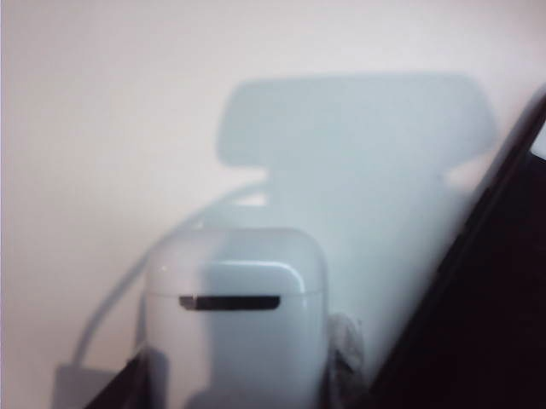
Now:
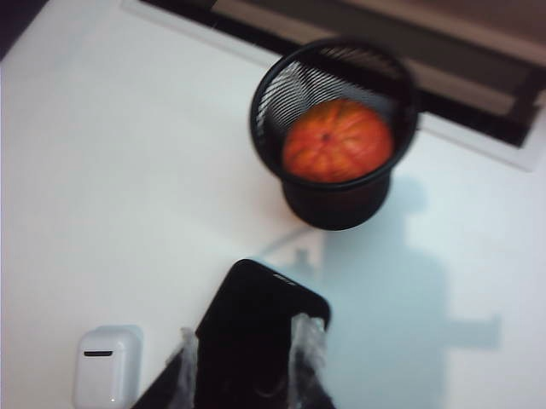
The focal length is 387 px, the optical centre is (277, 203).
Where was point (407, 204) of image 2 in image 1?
out of view
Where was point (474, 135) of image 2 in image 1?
out of view
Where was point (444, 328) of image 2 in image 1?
out of view
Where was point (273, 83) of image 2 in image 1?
out of view
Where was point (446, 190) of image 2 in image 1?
out of view
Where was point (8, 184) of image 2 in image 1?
out of view
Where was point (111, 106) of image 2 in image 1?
out of view
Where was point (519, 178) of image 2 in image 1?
out of view
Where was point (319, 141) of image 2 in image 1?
out of view
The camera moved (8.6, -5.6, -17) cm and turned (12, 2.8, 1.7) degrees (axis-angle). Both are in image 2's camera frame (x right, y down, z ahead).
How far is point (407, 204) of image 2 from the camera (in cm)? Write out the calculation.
Same point in image 1: out of view, so can't triangulate
Estimated depth ≈ 27.9 cm
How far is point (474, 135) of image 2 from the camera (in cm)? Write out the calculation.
Same point in image 1: out of view, so can't triangulate
Estimated depth ≈ 28.2 cm
